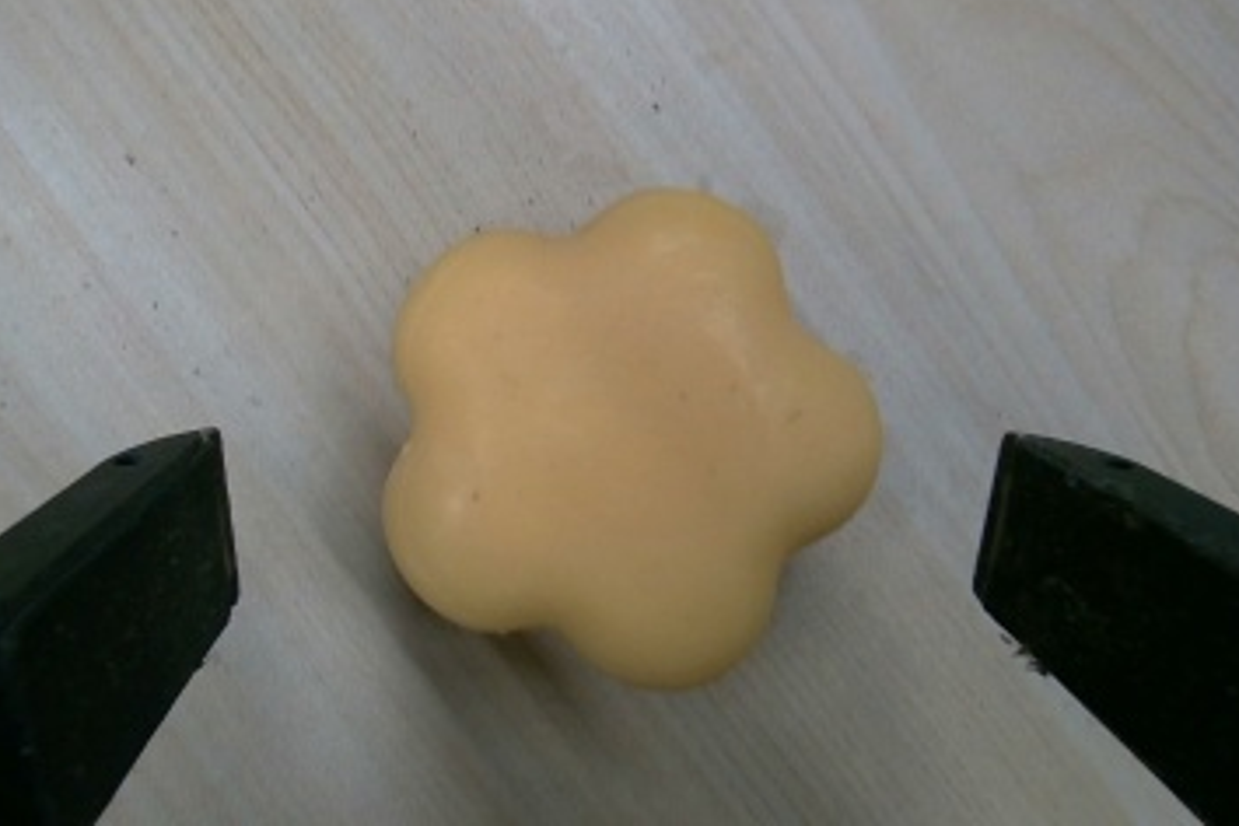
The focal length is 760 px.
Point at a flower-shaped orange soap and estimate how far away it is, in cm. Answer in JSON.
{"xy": [628, 428], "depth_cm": 9.2}
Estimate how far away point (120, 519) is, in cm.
6.9
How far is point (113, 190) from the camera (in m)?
0.12
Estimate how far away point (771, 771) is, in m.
0.12
